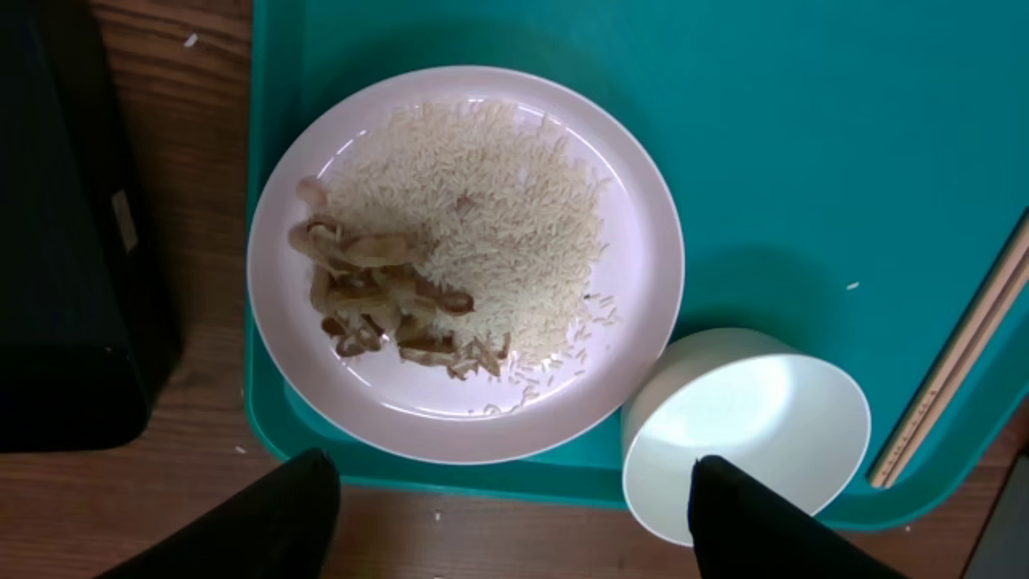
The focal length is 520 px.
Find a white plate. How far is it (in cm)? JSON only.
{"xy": [423, 415], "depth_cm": 26.5}
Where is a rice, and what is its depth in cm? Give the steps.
Position in the image: (462, 176)
Edge pixels: (395, 112), (576, 321)
Apparent size = sqrt((576 - 395)^2 + (321 - 112)^2) = 276 px
True size: about 12.1 cm
Depth = focal length * true size / apparent size = 520 * 12.1 / 276 = 22.8 cm
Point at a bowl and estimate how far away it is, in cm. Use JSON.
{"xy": [745, 401], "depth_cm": 28.5}
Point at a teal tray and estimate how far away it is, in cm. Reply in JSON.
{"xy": [827, 114], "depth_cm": 22.7}
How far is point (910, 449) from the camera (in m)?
0.311
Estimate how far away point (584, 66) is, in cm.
21.0
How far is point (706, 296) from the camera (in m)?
0.259
